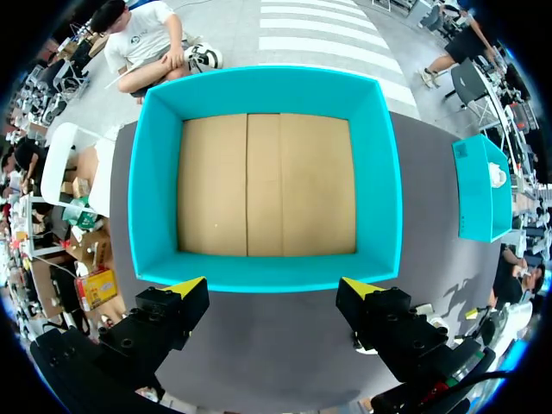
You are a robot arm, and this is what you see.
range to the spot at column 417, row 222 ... 34.2cm
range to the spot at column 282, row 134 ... 33.2cm
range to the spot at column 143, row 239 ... 22.2cm
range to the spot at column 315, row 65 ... 108.3cm
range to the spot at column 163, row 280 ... 19.8cm
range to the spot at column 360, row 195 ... 31.9cm
